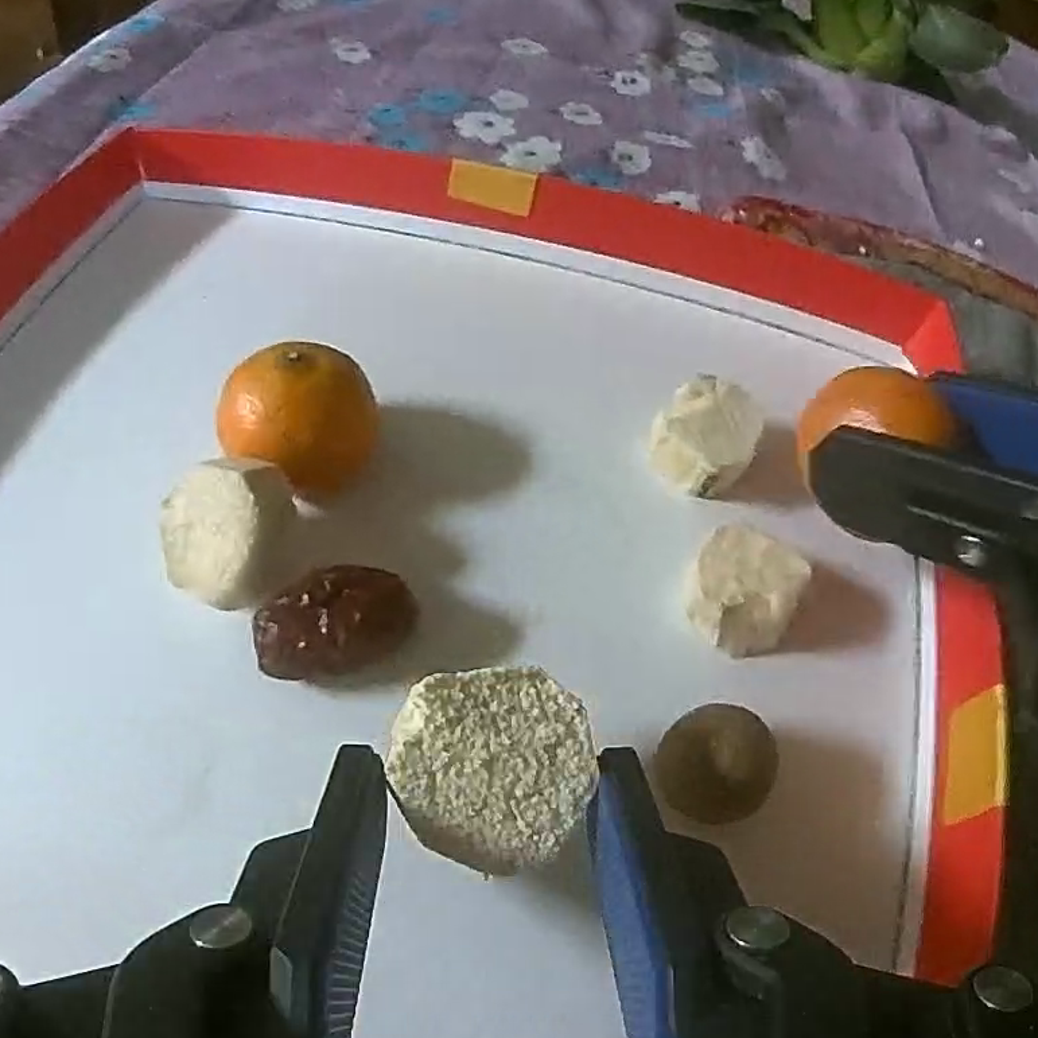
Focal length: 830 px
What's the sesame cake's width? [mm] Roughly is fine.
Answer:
29
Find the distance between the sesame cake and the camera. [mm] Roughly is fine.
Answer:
112
